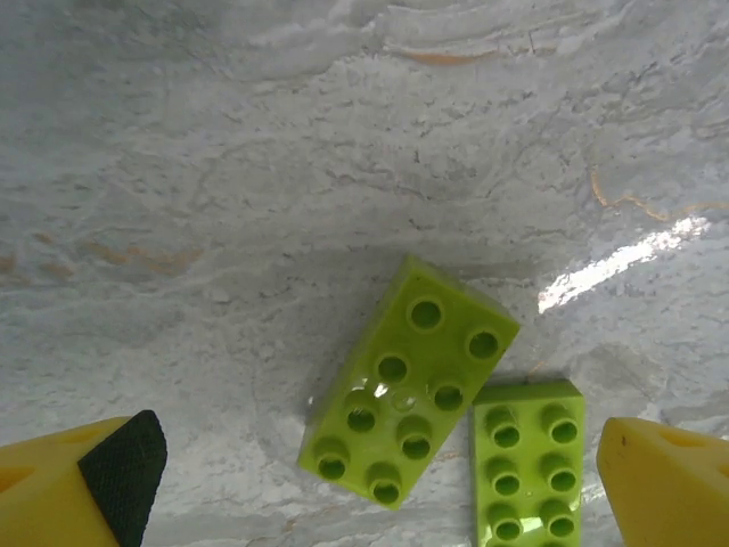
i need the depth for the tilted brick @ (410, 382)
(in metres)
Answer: about 0.115m
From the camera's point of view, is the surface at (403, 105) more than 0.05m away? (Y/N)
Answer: Y
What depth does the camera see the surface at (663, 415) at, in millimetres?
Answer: about 137mm
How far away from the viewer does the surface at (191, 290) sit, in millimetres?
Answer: about 129mm
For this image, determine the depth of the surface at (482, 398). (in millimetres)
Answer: about 131mm
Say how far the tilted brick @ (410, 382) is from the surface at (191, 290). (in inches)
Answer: about 2.7in
